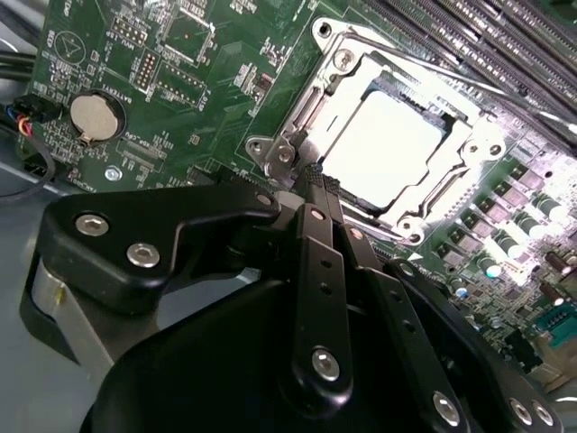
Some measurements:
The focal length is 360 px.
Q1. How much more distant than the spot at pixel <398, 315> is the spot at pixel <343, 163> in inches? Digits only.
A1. 2.9

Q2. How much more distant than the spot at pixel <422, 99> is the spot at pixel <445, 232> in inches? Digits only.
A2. 1.3

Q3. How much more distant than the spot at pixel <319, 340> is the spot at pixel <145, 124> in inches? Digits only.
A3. 3.6

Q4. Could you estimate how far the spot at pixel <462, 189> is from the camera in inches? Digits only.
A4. 6.7

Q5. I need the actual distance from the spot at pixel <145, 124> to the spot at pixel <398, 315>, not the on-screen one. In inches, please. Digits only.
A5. 5.2

